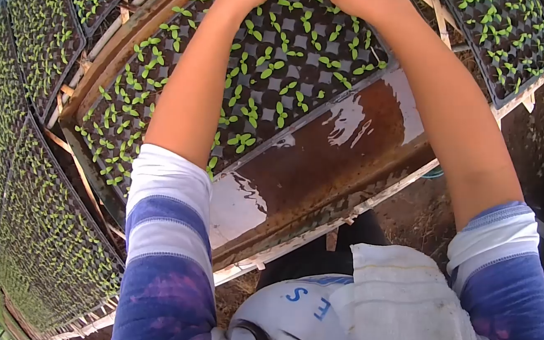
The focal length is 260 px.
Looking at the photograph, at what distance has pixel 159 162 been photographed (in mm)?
247

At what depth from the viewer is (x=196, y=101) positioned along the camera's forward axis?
25.8 cm

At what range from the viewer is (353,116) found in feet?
1.363

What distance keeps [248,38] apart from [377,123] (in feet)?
0.858

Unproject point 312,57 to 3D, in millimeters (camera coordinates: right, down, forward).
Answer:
(59, -173, 360)

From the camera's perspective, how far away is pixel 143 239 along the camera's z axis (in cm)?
20.1

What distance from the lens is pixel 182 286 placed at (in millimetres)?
188

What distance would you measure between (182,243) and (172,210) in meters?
0.034

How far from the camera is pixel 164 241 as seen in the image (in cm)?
20.1

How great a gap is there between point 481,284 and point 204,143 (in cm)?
31.8

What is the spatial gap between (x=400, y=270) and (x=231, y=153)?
1.048ft

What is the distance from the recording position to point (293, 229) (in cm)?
44.8

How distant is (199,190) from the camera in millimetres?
274

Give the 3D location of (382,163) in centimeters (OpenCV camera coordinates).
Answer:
(19.7, -1.2, 42.7)

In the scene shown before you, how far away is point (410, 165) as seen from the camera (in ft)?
1.236

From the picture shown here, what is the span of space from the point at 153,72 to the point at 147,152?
23.0 cm

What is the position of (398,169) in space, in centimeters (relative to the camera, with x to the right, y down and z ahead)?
(21.3, 0.0, 39.4)
